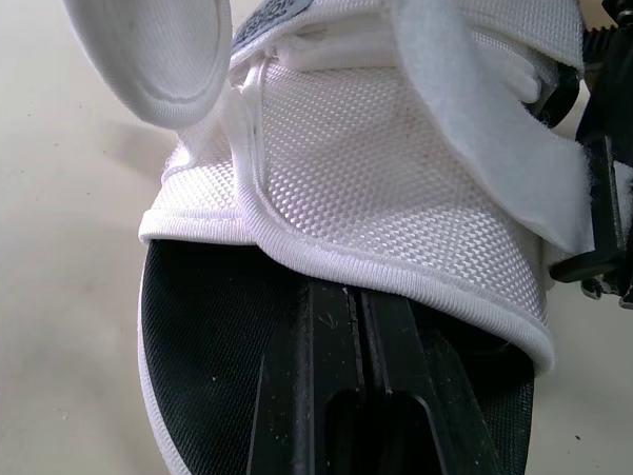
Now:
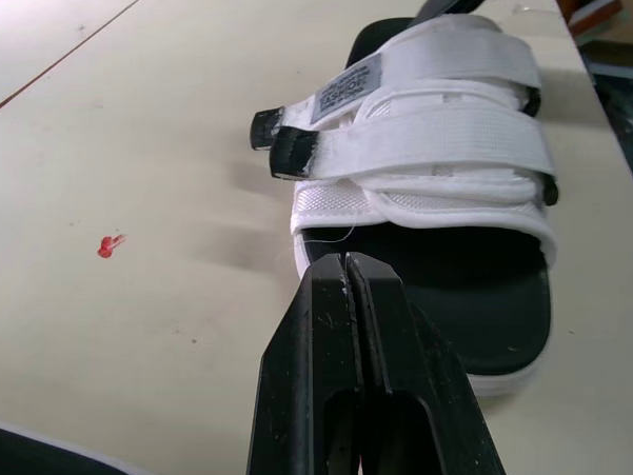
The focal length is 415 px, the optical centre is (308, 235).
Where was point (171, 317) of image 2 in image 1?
out of view
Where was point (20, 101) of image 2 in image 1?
out of view
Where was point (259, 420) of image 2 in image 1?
on the gripper
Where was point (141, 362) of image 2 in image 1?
out of view
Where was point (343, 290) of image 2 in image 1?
on the gripper
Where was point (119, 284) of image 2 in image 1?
out of view
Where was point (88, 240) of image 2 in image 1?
out of view
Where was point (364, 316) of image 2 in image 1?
on the gripper
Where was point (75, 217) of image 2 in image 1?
out of view
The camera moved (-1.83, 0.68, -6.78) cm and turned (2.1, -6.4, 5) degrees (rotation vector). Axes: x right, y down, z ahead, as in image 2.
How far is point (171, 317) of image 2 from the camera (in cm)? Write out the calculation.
Same point in image 1: out of view, so can't triangulate
Estimated depth ≈ 15.2 cm
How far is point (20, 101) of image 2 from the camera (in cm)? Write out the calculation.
Same point in image 1: out of view, so can't triangulate
Estimated depth ≈ 25.2 cm
